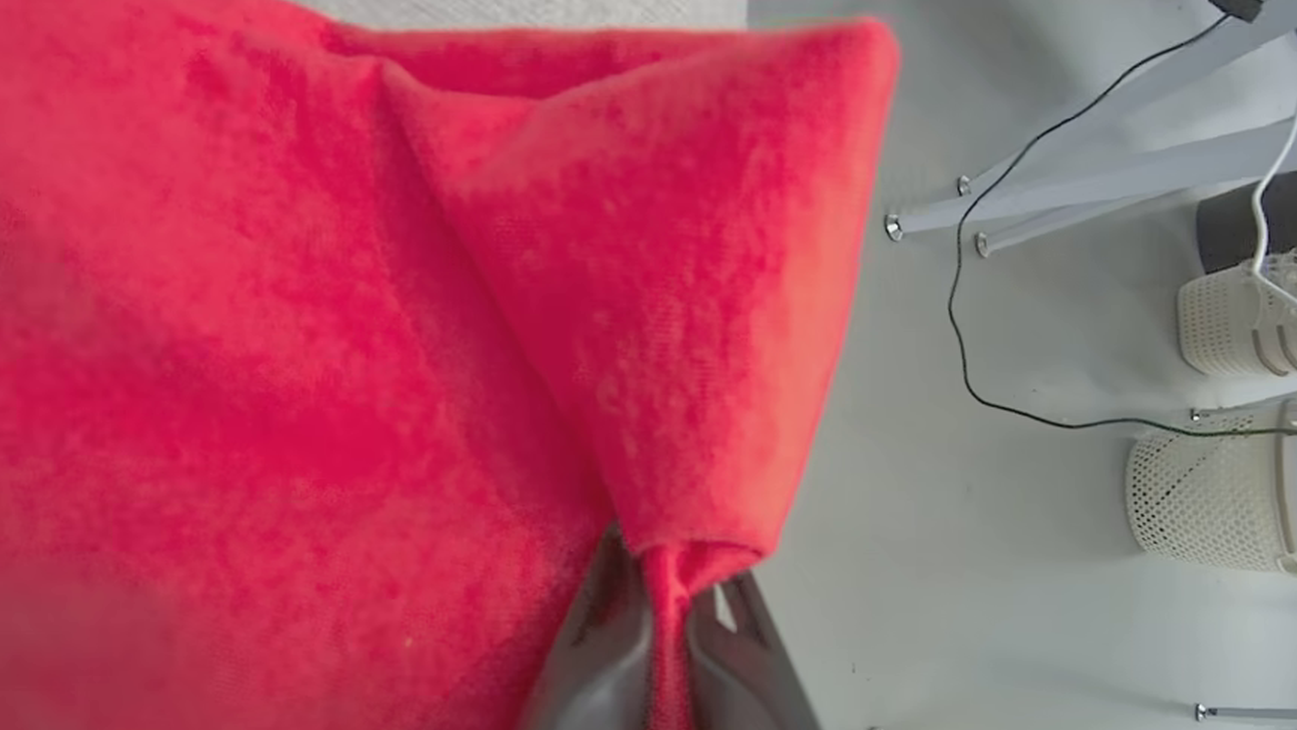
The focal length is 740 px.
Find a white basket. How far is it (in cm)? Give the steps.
Location: (1204, 479)
Opposite edges: (1218, 567), (1220, 438)
Size in the image = sqrt((1220 - 1218)^2 + (567 - 438)^2) = 129 px
True size ≈ 23.1 cm
Distance = focal length * true size / size in the image = 740 * 23.1 / 129 = 132.5 cm
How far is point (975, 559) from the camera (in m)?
1.085
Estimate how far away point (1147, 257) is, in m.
1.532
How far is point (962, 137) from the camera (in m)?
1.193
